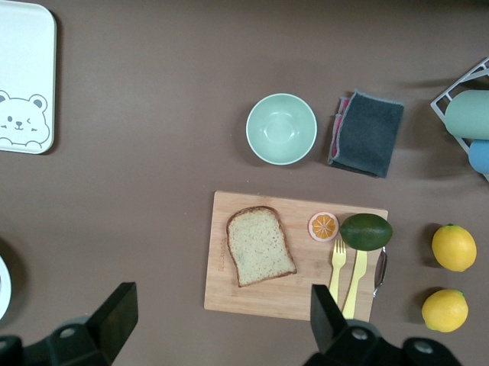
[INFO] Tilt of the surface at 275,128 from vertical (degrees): 85 deg
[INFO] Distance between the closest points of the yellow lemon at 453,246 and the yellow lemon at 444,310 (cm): 4.0 centimeters
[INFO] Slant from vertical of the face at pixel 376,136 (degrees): 83 deg
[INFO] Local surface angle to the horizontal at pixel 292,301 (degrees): 2 deg
